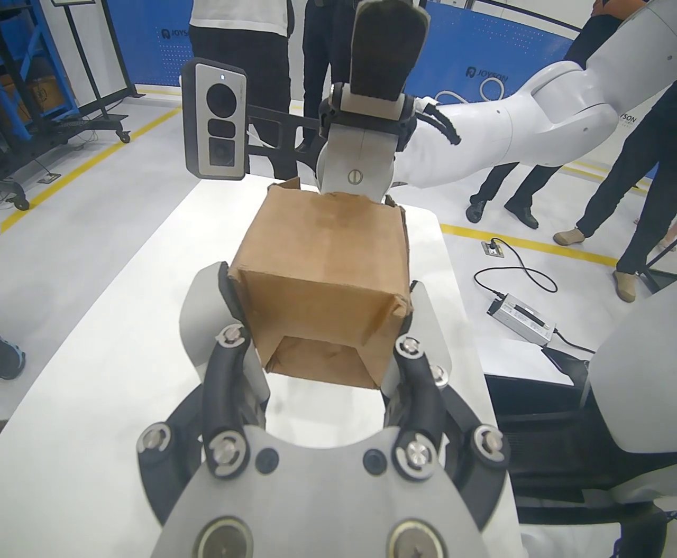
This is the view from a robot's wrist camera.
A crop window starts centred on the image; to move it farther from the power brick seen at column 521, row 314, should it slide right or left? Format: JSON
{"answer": "left"}
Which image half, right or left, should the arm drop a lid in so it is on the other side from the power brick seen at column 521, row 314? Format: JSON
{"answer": "left"}
